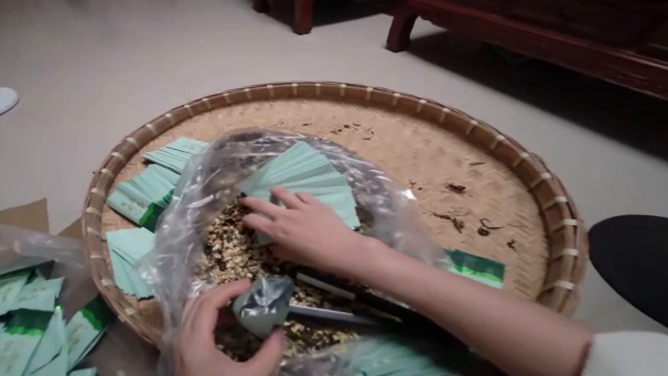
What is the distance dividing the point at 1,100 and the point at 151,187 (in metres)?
1.537

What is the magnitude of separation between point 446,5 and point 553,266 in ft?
4.729

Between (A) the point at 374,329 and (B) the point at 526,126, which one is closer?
(A) the point at 374,329

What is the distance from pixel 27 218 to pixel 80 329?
1.064 feet

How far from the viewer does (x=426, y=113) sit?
713mm

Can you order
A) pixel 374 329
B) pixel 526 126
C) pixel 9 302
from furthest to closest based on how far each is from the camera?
pixel 526 126 > pixel 9 302 > pixel 374 329

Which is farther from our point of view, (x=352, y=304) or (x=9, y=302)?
(x=9, y=302)

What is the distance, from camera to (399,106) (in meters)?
0.729

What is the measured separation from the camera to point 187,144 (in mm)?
650

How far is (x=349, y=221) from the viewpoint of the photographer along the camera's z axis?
1.520 ft

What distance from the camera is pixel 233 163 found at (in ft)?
1.445

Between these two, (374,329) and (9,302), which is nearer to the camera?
(374,329)

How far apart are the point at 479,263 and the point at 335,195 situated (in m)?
0.219

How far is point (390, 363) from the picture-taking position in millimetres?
390

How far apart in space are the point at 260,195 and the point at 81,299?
0.357 meters

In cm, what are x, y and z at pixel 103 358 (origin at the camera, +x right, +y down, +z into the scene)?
(-28.9, 28.8, 42.7)

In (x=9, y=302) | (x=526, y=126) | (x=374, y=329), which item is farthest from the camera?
(x=526, y=126)

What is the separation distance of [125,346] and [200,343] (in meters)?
0.241

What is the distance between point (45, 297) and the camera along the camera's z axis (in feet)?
1.546

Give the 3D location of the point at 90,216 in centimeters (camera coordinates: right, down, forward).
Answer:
(-35.0, 6.4, 44.8)

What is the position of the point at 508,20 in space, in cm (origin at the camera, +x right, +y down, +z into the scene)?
(60.3, -78.4, 131.0)

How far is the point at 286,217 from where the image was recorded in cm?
39.0

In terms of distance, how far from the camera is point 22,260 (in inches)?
18.51
